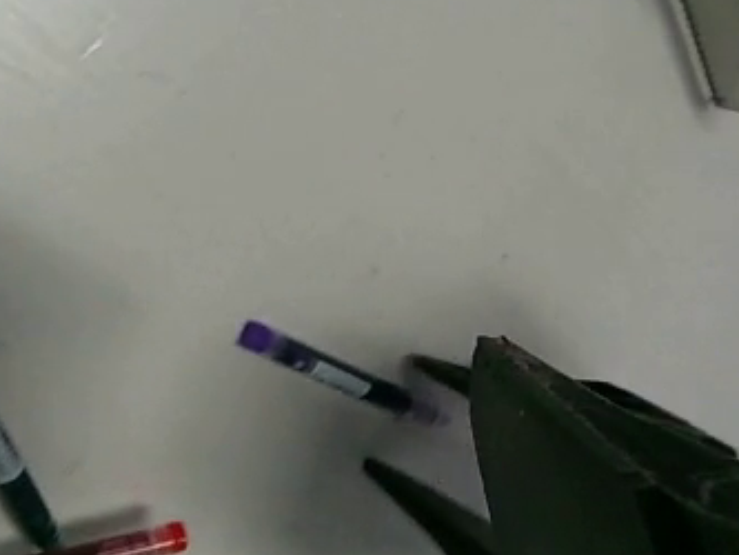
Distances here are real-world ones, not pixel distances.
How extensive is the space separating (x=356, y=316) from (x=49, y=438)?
115 mm

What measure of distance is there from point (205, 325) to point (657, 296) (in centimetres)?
26.7

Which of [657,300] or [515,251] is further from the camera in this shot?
[657,300]

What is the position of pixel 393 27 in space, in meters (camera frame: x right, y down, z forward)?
(0.007, -0.080, 0.279)

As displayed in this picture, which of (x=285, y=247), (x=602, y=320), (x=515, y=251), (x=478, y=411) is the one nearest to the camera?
(x=478, y=411)

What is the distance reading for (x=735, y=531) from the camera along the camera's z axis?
7.1cm

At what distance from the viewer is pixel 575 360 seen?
419mm

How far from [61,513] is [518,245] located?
203 millimetres

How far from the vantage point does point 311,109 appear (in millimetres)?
267

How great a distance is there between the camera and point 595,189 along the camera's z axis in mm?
385

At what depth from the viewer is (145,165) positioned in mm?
234

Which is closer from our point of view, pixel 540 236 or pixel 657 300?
pixel 540 236

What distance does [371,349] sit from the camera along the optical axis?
0.32m

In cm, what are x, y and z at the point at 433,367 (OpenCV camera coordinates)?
(2.3, 3.4, 33.8)

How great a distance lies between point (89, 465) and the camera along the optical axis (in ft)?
0.83

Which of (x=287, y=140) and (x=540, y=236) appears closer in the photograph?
(x=287, y=140)

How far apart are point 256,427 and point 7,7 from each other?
0.16 m

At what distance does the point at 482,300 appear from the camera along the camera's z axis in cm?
35.7

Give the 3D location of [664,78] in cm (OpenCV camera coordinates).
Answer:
(12.6, -8.6, 39.2)

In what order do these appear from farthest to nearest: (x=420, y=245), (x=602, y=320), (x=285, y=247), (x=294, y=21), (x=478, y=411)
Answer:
(x=602, y=320) > (x=420, y=245) > (x=285, y=247) > (x=294, y=21) > (x=478, y=411)

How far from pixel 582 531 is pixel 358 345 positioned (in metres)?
0.22

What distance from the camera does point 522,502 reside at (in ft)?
0.41

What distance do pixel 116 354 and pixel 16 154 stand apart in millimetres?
68
